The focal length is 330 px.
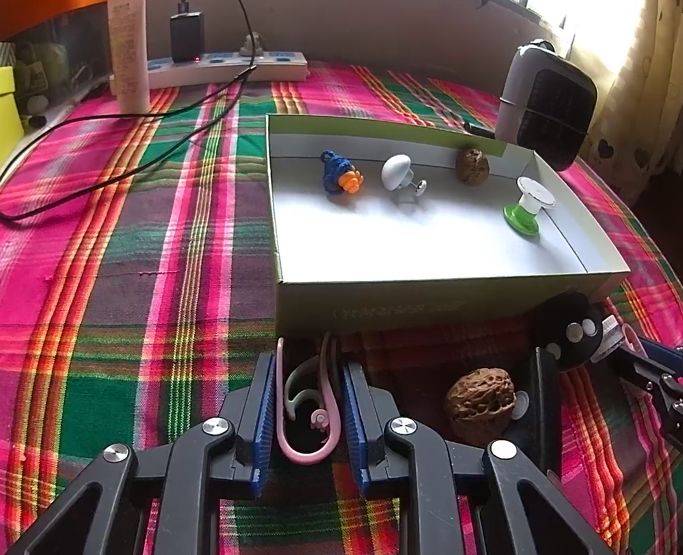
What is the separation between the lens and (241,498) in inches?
2.52

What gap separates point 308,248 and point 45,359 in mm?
146

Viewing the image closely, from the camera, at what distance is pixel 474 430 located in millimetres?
109

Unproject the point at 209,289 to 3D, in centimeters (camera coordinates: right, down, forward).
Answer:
(-6.1, 0.6, 14.5)

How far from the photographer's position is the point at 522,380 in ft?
0.40

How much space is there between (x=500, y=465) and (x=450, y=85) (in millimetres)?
591

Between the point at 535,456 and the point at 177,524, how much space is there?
0.387 feet

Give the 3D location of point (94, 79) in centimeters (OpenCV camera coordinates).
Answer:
(-37.9, -31.8, 34.0)

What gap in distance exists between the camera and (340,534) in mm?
91

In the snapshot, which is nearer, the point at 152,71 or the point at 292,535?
the point at 292,535

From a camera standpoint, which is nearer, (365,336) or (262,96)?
(365,336)

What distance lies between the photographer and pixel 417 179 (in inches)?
9.21

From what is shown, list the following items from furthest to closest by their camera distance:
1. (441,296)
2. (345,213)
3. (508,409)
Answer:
(345,213)
(441,296)
(508,409)

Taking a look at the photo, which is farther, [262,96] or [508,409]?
[262,96]

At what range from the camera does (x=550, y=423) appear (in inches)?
4.04

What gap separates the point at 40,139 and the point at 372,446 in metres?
0.40

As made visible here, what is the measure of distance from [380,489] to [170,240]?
15.6cm

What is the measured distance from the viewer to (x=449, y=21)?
18.12 inches

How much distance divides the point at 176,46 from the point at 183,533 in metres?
0.45

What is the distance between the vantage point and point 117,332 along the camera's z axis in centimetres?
12.2

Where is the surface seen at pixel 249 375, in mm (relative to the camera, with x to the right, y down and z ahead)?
(-36, 39, 124)

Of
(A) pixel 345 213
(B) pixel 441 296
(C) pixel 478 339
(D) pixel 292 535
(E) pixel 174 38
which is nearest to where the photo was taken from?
(D) pixel 292 535

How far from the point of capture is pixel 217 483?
62 millimetres
